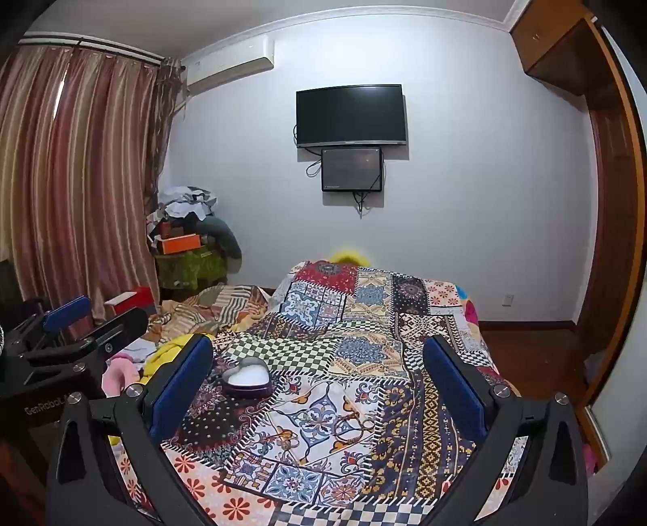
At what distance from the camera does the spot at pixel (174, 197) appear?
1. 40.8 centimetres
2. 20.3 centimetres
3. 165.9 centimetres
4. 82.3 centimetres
3
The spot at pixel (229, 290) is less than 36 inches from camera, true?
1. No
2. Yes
1
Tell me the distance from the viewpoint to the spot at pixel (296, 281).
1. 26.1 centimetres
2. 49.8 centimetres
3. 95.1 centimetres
3
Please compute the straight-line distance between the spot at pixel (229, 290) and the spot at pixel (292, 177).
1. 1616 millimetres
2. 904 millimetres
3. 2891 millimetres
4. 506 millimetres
2
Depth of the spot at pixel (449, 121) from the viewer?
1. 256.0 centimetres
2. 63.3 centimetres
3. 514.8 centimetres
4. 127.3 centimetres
4
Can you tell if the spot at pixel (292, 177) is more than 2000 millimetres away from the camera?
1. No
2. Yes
1
